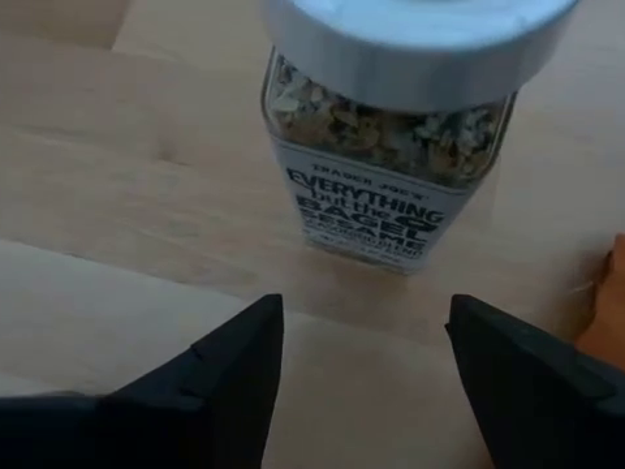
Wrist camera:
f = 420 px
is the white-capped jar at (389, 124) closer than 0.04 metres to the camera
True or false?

false

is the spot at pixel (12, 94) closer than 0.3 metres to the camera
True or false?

true

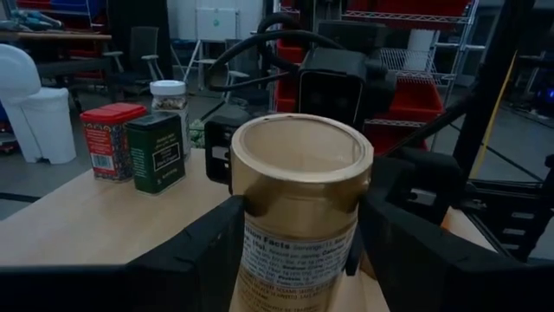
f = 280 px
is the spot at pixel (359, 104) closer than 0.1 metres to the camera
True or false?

false

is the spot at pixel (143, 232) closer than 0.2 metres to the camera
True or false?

false

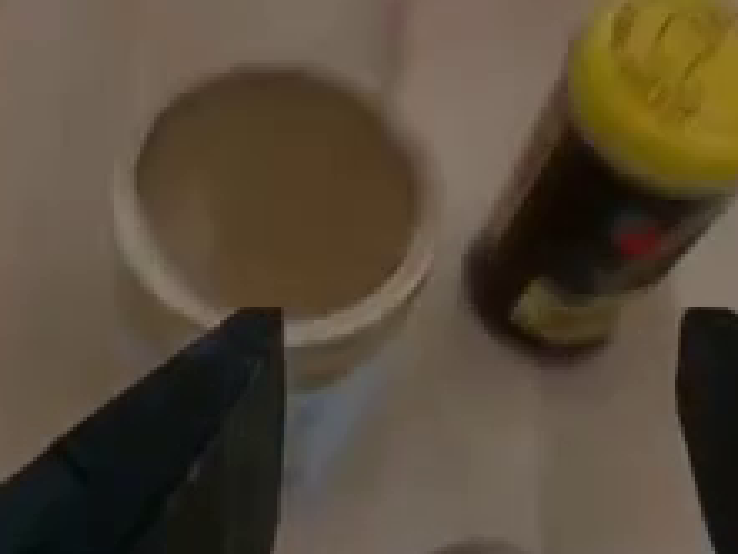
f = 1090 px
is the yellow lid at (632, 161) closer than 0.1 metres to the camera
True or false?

false

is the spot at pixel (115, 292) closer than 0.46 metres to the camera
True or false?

true

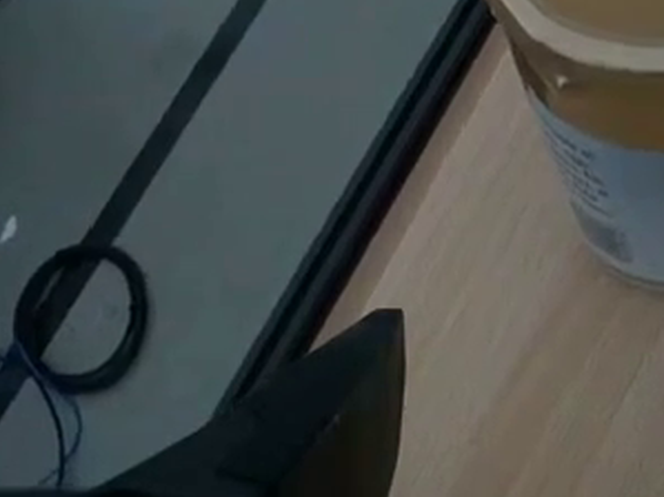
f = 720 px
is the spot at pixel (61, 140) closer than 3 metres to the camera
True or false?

true

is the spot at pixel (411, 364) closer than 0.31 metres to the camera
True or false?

true

